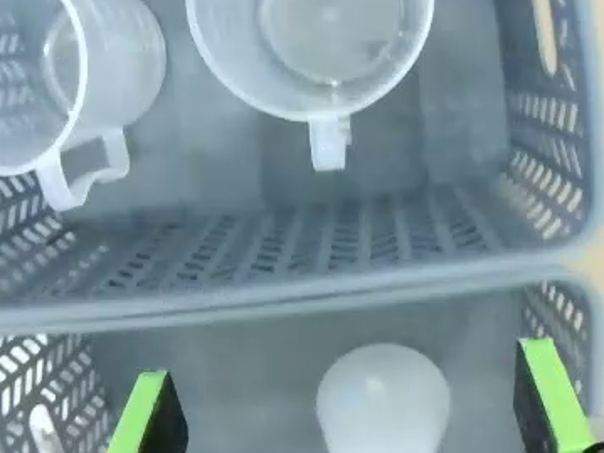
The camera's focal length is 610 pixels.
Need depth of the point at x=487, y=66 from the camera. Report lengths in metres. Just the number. 0.324
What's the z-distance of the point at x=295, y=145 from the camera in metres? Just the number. 0.349
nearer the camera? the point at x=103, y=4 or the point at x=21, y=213 point at x=103, y=4
